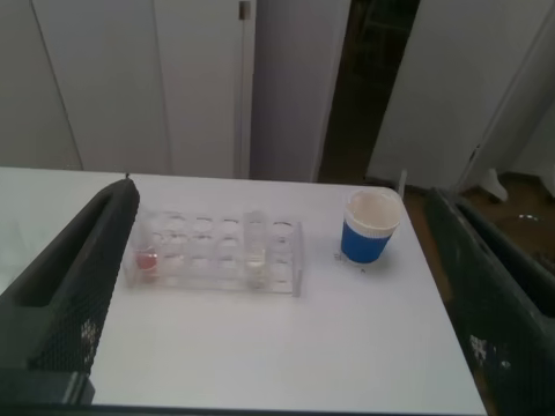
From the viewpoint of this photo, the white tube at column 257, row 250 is 49 cm away.
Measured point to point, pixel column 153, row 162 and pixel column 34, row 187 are 92 cm apart.
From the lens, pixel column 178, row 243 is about 49 cm away.
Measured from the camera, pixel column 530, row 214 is 173 cm away.
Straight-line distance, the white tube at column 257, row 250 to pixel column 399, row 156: 137 cm.
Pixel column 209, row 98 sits 114 cm from the camera.
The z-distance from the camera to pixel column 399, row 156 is 170 cm.
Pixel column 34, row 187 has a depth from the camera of 62 cm.
